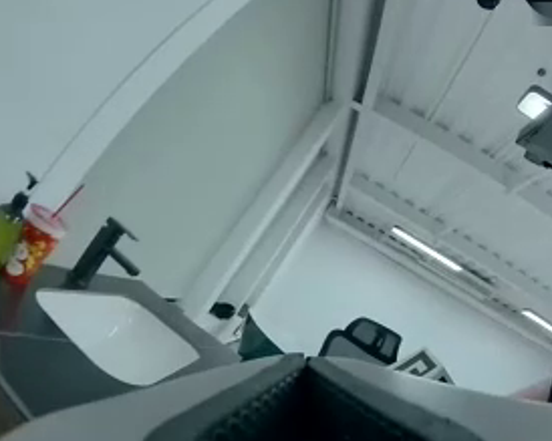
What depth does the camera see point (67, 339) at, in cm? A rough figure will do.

44 centimeters

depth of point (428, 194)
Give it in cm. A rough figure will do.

330 centimeters

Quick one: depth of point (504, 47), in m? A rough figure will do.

1.32 meters

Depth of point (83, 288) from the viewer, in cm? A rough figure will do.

67 centimeters

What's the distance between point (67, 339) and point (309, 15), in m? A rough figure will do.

1.64 meters

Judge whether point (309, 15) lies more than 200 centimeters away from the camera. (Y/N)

N

